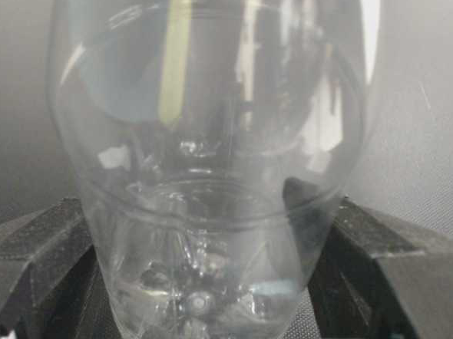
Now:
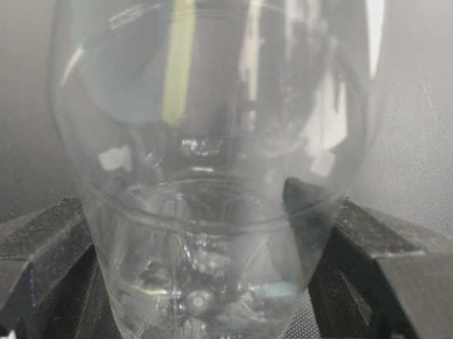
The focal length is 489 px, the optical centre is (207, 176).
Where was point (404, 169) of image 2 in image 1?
[402, 169]
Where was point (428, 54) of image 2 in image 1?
[425, 56]
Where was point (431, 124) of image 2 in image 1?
[428, 125]
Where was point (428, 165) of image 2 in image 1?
[426, 165]
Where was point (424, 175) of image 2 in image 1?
[422, 175]
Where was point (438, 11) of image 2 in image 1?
[434, 14]
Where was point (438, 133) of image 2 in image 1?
[435, 134]
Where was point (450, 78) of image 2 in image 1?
[447, 80]
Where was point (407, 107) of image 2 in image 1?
[405, 108]
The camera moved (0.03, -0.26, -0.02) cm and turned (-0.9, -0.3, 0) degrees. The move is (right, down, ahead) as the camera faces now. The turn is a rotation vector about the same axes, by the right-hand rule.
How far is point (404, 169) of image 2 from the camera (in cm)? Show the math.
In image 1: (402, 169)
Lens distortion: small
With the camera's turn undone = (402, 169) rotated by (0.9, 0.3, 0) degrees = (405, 161)
Shift in y = 161 - 169 = -8 px, too small to triangulate
Depth: about 17.5 cm
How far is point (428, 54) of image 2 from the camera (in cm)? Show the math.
In image 1: (425, 56)
Lens distortion: small
With the camera's turn undone = (425, 56) rotated by (0.9, 0.3, 0) degrees = (429, 48)
Shift in y = 48 - 54 = -6 px, too small to triangulate
Depth: about 20.6 cm
